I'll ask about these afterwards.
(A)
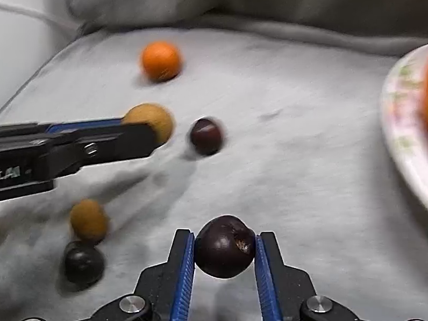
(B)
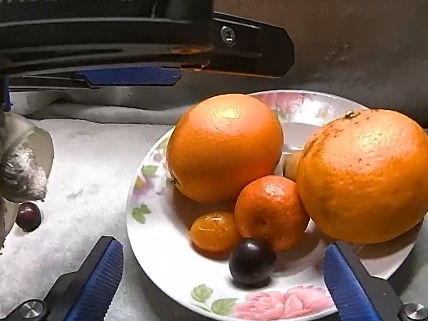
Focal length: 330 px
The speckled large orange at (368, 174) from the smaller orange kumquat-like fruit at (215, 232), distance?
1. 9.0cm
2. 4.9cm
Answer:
1
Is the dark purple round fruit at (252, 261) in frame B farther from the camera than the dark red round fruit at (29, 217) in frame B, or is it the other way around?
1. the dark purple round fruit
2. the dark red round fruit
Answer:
2
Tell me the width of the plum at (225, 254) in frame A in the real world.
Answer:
2.1cm
